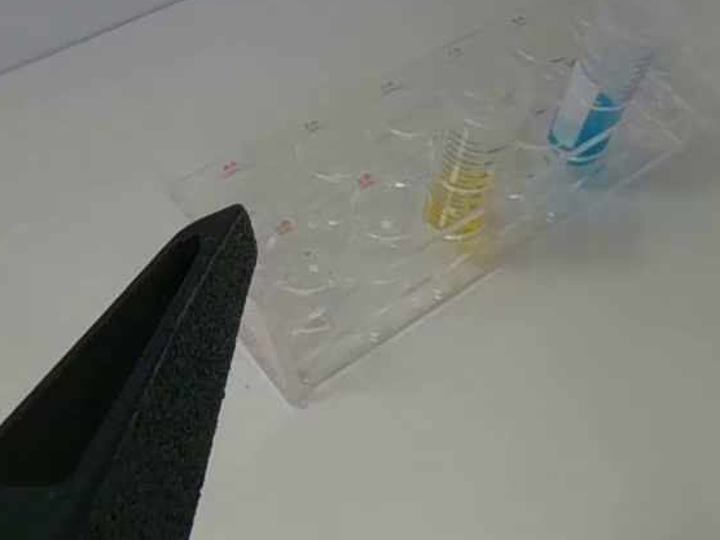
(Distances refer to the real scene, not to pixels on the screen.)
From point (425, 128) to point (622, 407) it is 6.5 inches.
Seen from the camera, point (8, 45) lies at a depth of 18.8 inches.
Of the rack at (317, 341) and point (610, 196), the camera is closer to the rack at (317, 341).
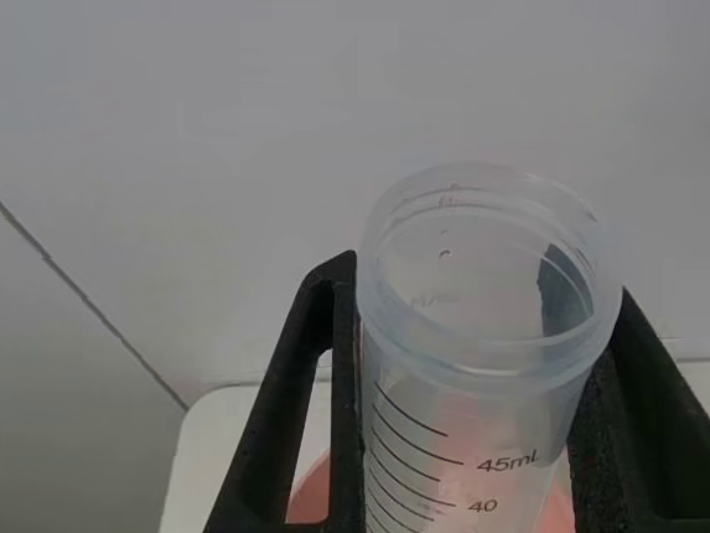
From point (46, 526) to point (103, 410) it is 13.7 inches.
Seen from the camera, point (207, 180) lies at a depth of 14.3 inches.
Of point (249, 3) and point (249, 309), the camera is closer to point (249, 3).
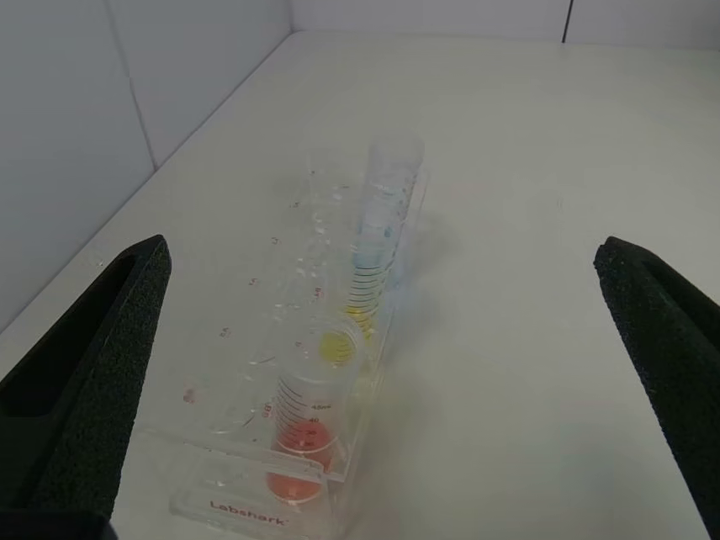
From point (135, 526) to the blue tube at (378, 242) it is 7.8 inches.
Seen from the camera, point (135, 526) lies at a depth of 10.5 inches.
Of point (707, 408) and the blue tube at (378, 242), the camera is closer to point (707, 408).
